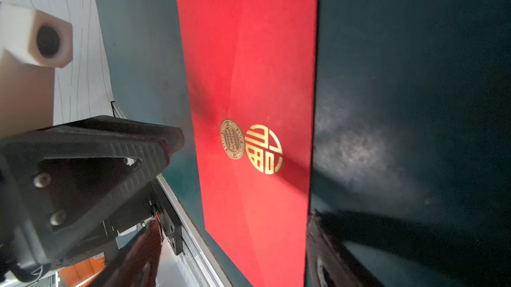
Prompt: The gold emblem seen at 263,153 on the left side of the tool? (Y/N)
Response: N

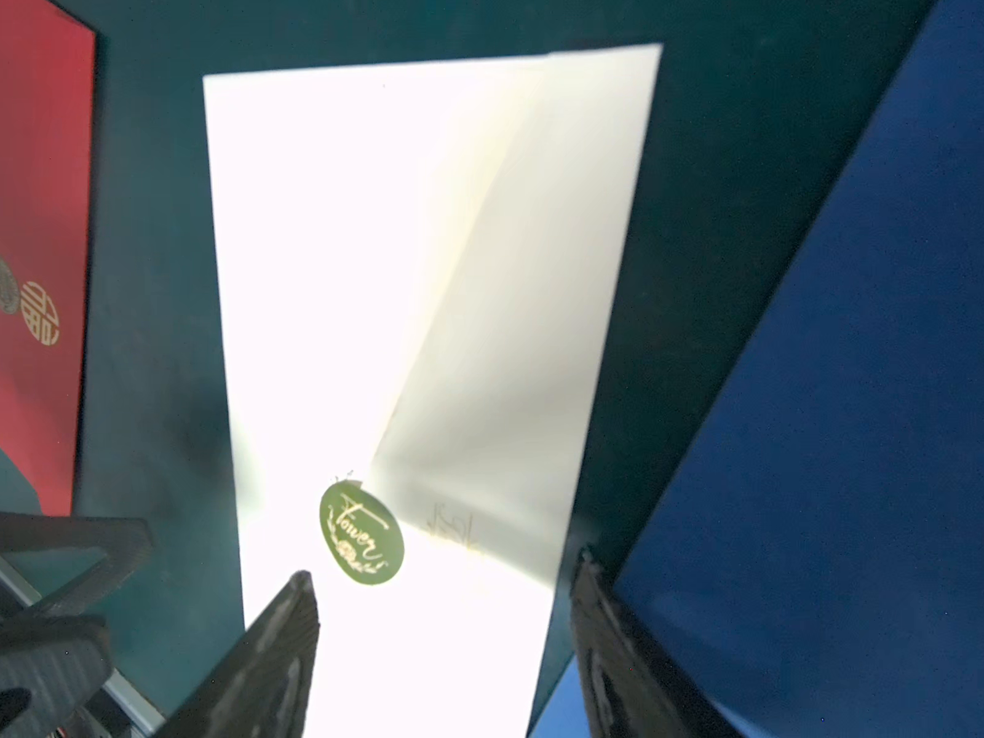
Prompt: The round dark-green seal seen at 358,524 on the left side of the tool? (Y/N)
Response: Y

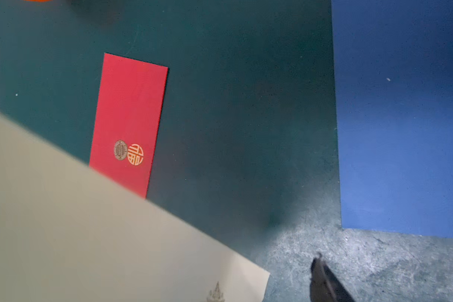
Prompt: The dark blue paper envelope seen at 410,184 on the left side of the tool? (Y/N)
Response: N

